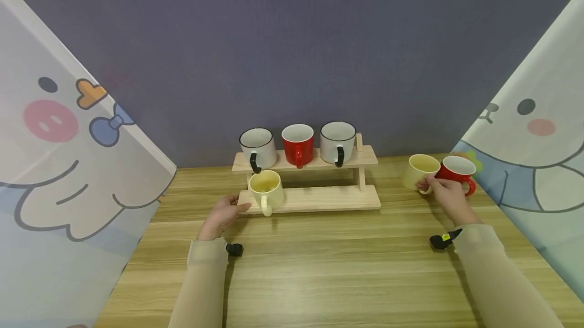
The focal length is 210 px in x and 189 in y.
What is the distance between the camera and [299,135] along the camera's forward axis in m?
0.505

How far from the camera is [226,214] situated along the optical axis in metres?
0.500

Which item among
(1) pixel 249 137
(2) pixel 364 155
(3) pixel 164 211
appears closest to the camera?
(1) pixel 249 137

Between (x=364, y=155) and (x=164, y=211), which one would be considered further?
(x=164, y=211)

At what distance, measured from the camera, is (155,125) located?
58.0cm

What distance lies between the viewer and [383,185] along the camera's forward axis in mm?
645

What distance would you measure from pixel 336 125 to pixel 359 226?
306 millimetres

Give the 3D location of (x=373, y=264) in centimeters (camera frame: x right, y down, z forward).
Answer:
(18.6, 26.1, 48.0)

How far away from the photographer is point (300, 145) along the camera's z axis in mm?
495

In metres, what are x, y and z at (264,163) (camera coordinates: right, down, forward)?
(-0.077, -0.002, 0.535)

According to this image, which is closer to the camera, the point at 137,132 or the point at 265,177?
the point at 265,177

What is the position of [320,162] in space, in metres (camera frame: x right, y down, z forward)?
(0.071, -0.003, 0.555)

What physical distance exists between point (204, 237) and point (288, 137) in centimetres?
31.6

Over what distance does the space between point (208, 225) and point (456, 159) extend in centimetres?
67.3

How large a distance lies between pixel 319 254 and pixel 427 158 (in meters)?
0.413

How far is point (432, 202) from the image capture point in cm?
58.8

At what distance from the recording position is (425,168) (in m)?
0.578

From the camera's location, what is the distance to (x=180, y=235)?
1.878 ft

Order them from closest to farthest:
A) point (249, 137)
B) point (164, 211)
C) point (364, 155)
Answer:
1. point (249, 137)
2. point (364, 155)
3. point (164, 211)

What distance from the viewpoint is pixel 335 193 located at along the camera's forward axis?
0.580 meters

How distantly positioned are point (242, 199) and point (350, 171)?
0.355m

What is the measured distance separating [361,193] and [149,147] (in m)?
0.642

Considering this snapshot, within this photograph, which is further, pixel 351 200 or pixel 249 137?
pixel 351 200
